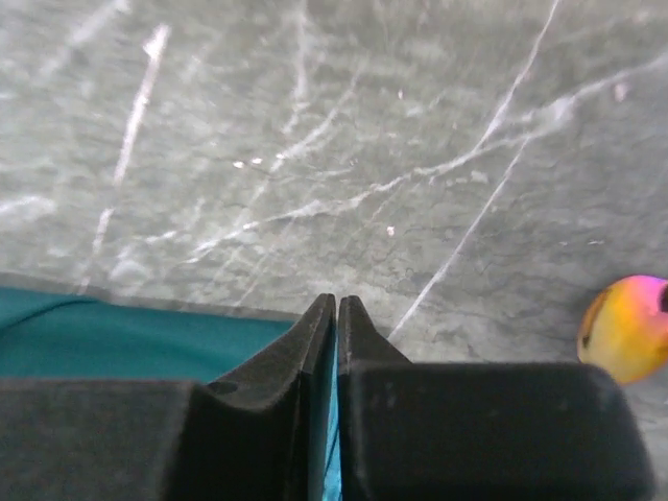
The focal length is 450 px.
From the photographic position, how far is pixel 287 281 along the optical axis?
24.7 centimetres

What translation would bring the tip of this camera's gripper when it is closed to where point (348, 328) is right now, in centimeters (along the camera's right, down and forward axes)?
(0.2, 0.0, -4.2)

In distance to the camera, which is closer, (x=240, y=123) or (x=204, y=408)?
(x=204, y=408)

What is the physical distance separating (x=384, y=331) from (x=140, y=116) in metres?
0.19

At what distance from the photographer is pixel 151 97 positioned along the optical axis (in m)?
0.27

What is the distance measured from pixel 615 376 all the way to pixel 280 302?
16.7 centimetres

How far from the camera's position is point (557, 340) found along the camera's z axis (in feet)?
0.73

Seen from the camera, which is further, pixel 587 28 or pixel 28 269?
pixel 28 269

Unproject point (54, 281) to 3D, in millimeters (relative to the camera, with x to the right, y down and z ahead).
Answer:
(-162, 18, 270)

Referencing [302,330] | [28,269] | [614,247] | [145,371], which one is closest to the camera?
[302,330]

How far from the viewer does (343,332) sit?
0.11 meters

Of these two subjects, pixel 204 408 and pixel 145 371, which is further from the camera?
pixel 145 371

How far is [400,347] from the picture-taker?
234 millimetres

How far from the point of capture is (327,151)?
0.821 ft

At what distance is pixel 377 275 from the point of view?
24.0 cm

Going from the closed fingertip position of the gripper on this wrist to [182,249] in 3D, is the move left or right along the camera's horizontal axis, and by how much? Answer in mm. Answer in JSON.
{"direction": "left", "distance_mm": 87}

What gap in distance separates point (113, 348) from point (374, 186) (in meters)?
0.17

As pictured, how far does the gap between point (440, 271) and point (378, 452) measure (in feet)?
0.69

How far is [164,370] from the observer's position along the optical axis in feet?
0.80

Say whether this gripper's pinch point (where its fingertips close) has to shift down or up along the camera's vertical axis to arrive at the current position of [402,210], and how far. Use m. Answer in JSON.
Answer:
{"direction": "up", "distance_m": 0.039}

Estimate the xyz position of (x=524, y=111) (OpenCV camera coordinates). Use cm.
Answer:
(10.1, -7.4, 23.5)

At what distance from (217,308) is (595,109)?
0.749 ft

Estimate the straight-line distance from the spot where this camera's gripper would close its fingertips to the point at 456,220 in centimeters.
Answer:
11.2

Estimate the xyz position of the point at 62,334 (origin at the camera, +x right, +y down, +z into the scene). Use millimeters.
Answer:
(-147, 46, 251)

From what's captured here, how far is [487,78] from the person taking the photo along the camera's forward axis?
239mm

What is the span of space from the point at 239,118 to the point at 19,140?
0.459 feet

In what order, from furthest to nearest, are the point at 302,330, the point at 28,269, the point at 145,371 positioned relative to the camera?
1. the point at 28,269
2. the point at 145,371
3. the point at 302,330
